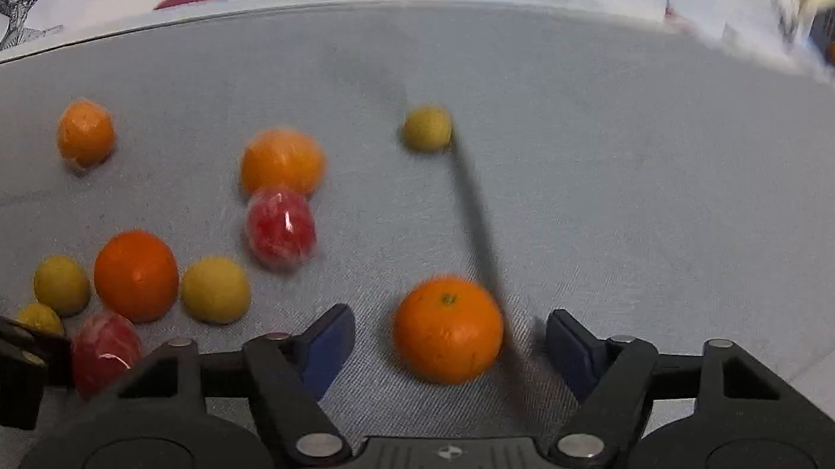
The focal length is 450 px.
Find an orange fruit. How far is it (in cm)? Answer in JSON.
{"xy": [448, 325], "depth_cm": 14.2}
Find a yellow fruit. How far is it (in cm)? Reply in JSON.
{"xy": [217, 296], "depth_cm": 14.4}
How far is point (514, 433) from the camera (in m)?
0.14
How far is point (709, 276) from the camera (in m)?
0.21
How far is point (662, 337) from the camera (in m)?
0.17
